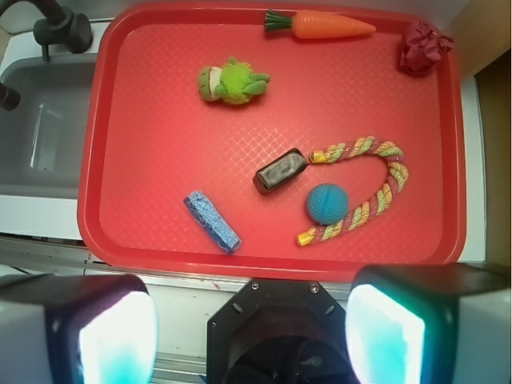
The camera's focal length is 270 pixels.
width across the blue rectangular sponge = 21 mm
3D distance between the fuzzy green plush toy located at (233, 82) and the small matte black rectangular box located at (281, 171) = 105 mm
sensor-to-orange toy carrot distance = 281 mm
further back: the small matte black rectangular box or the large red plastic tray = the large red plastic tray
